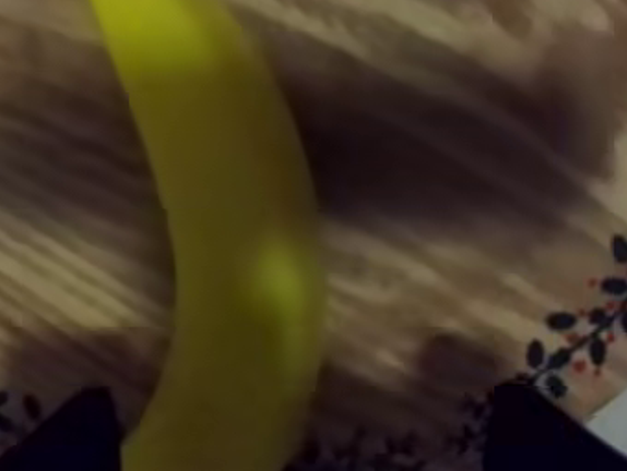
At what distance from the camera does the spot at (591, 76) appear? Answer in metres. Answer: approx. 0.173 metres
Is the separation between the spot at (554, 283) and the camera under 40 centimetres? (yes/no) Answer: yes
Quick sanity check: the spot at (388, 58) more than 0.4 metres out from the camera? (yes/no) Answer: no
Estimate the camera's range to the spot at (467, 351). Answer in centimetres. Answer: approx. 20.1 centimetres
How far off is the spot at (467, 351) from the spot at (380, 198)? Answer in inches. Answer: approx. 2.1 inches
